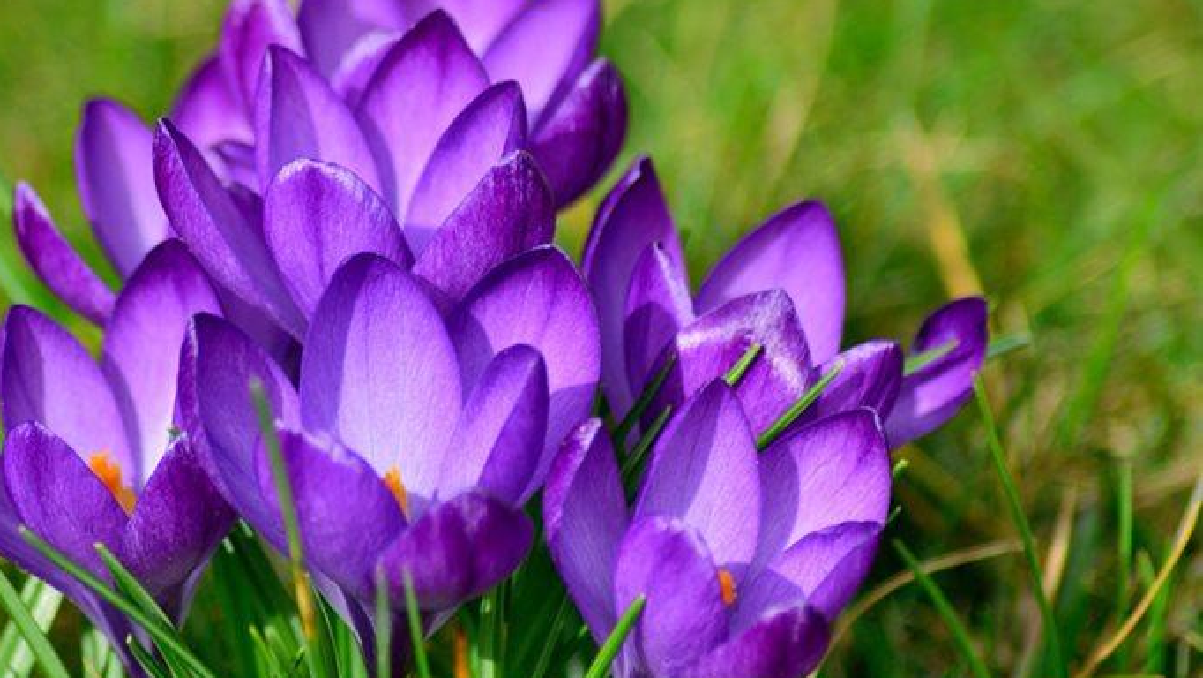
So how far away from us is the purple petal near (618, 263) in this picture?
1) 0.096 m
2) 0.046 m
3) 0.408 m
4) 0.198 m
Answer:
3
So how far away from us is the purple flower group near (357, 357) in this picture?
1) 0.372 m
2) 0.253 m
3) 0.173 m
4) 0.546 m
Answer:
1
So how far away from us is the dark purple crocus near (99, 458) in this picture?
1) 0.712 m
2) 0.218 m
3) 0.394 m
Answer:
3
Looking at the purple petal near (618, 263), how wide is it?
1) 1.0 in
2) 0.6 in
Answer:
2
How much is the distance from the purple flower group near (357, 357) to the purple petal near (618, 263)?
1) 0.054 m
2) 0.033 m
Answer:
1
